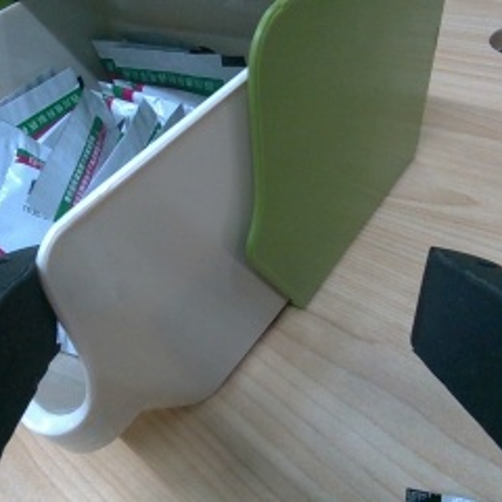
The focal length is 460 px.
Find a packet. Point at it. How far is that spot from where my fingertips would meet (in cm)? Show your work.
Where the fingertips would meet: pixel (225, 277), depth ≈ 11.2 cm
Packet: pixel (195, 72), depth ≈ 19.2 cm
Forward = object depth - fingertip depth = 19.2 - 11.2 = 8.0 cm
Right of the fingertips ≈ -0.6 cm
Down from the fingertips ≈ -8.2 cm
Straight-line distance = √(forward² + right² + down²) = √(8.0² + (-0.6)² + (-8.2)²) = 11.5 cm
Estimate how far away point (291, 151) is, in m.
0.133
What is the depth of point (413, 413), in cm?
16.0
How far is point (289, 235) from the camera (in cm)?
15.4
